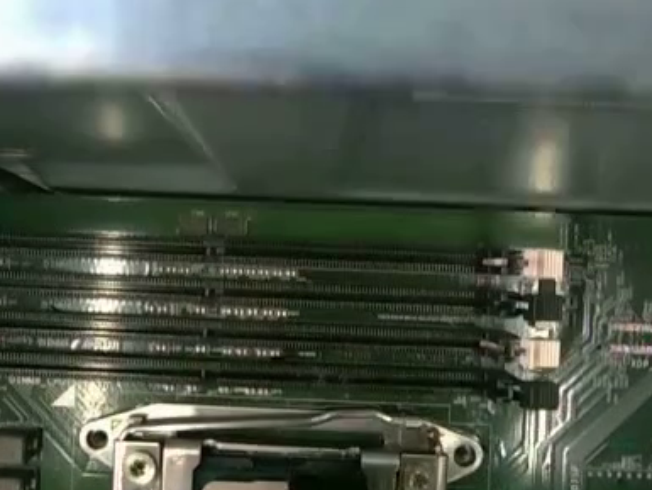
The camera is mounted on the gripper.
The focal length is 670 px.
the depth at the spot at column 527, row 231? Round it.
18 cm.
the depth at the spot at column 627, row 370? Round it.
18 cm.
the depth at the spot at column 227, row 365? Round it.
17 cm.
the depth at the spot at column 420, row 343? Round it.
17 cm.
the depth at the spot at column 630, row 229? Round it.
18 cm.
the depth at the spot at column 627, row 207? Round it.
17 cm.
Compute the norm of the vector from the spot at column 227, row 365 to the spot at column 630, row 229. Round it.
11 cm.
